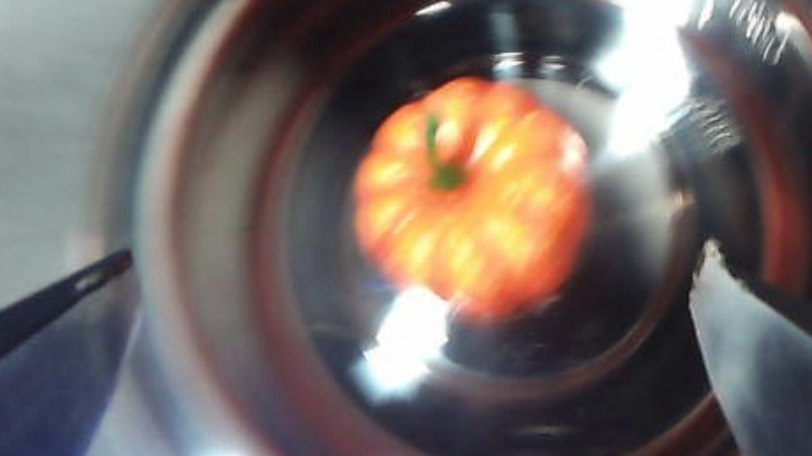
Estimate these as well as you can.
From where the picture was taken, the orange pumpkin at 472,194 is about 24.9 cm away.
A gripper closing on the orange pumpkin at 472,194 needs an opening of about 7.6 cm.
